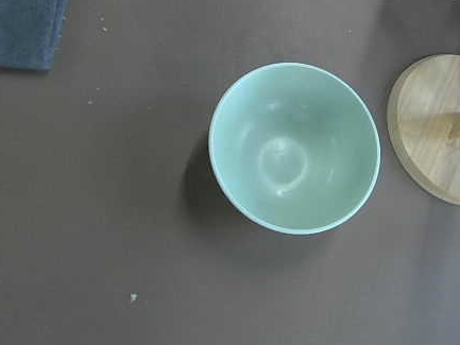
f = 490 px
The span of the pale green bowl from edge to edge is 5.2 inches.
